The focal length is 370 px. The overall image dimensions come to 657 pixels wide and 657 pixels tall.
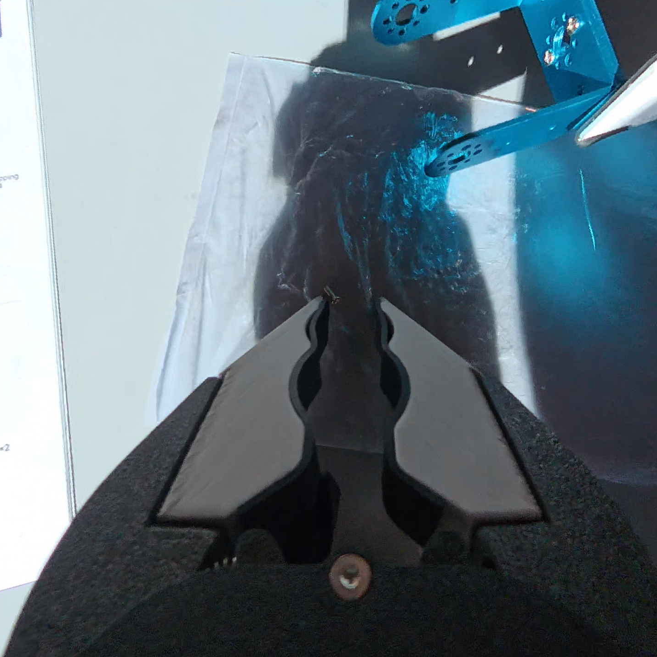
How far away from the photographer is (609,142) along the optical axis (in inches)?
6.98

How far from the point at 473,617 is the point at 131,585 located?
0.048 meters

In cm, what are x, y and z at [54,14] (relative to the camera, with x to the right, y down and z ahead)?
(-12.7, -14.8, 19.1)

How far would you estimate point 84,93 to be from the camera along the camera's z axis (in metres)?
0.181

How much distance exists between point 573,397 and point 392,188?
0.121 metres

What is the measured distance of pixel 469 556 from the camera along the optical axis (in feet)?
0.190

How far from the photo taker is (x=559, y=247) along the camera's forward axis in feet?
0.539

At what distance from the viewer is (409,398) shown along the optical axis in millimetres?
86

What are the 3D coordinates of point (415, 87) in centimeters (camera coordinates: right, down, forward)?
(4.5, -12.0, 18.4)

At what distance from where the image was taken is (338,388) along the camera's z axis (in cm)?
14.9

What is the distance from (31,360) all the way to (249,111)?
0.140 meters

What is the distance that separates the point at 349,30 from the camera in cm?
19.2

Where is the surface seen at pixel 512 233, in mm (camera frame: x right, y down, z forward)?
(87, -44, 166)

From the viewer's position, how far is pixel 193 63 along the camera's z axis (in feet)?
0.609

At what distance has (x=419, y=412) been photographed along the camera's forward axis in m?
0.082

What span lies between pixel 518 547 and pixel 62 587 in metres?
0.069
